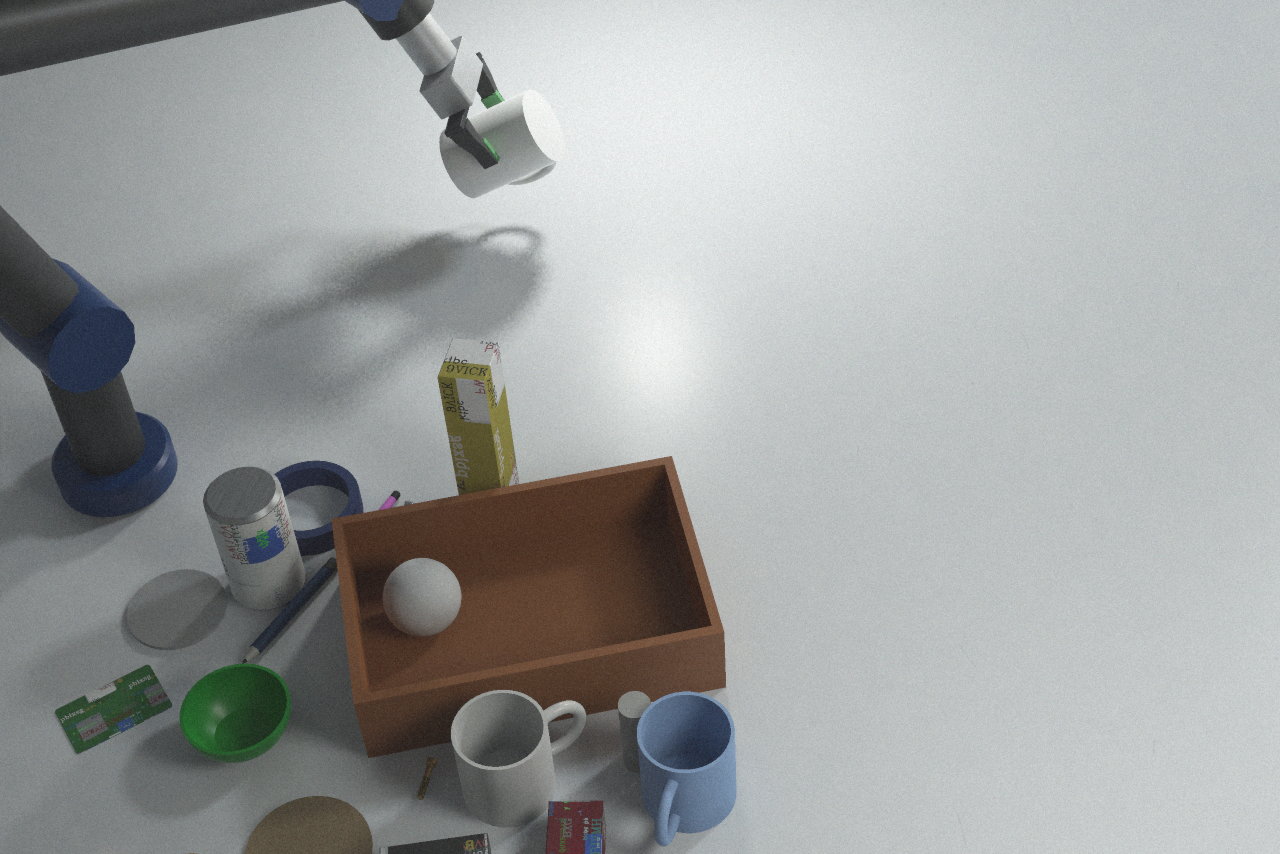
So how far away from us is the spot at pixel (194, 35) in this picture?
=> From the lens, the spot at pixel (194, 35) is about 2.29 m away.
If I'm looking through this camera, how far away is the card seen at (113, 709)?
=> The distance between the lens and the card seen at (113, 709) is 1.60 m.
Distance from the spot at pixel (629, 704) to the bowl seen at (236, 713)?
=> The vector from the bowl seen at (236, 713) to the spot at pixel (629, 704) has a length of 0.34 m.
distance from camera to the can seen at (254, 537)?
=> The camera is separated from the can seen at (254, 537) by 1.60 m.
